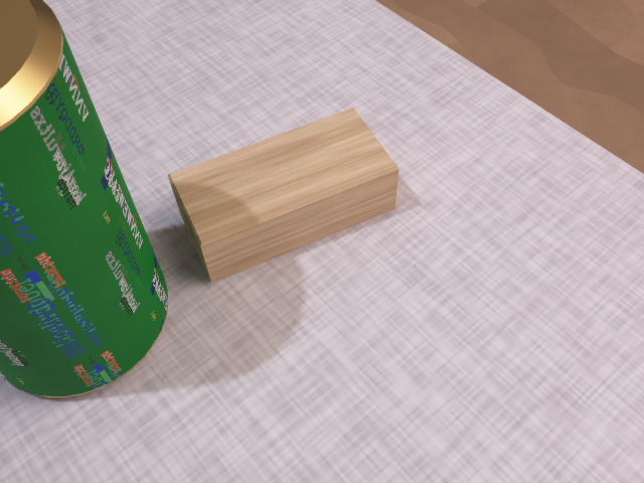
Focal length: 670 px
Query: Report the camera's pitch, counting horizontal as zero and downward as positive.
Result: approximately 55 deg
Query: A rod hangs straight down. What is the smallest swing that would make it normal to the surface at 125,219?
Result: approximately 90 deg
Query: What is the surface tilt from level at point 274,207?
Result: approximately 0 deg
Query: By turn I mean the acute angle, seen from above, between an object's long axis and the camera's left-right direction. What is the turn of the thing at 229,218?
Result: approximately 26 deg
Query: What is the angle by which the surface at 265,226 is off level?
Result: approximately 89 deg
